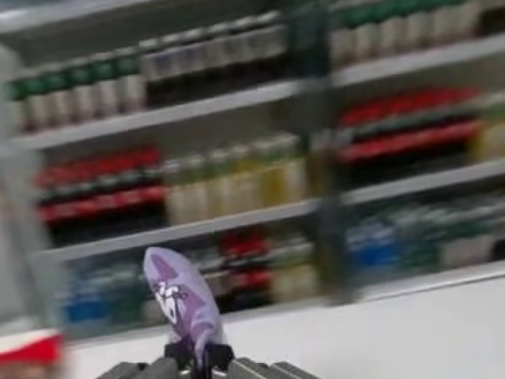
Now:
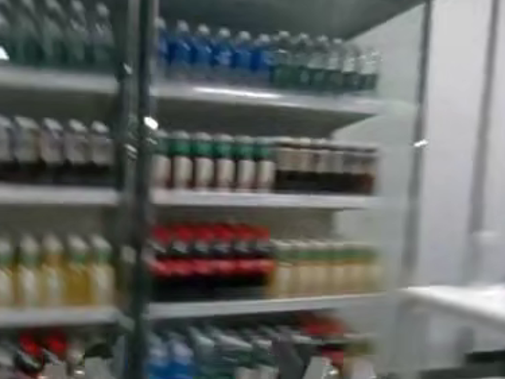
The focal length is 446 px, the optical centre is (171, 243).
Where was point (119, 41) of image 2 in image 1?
out of view
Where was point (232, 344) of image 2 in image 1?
[437, 219]
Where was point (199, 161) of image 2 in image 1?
[384, 24]
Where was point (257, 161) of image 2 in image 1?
[456, 5]
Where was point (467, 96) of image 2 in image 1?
out of view
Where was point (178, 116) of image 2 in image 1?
out of view
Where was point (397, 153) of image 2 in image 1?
out of view
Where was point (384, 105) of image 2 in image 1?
out of view
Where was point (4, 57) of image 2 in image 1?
out of view
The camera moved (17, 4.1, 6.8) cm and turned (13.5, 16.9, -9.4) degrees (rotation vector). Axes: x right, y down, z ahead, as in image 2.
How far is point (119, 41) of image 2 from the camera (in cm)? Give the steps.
In image 1: out of view, so can't triangulate
Estimated depth ~ 131.0 cm
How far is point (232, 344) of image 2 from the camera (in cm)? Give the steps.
In image 1: (437, 219)
Lens distortion: small
With the camera's turn undone = (437, 219) rotated by (-13.5, -16.9, 9.4) degrees = (278, 352)
Parallax in x = 278 - 232 = 46 px
Pixels from centre = 278 - 171 = 107 px
Depth = (focal length * move right - pixels from centre * move ahead) / parallax = (446 * 17 - 107 * 6.8) / 46 = (7582 - 727.6) / 46 = 6854.4 / 46 = 149.0 cm
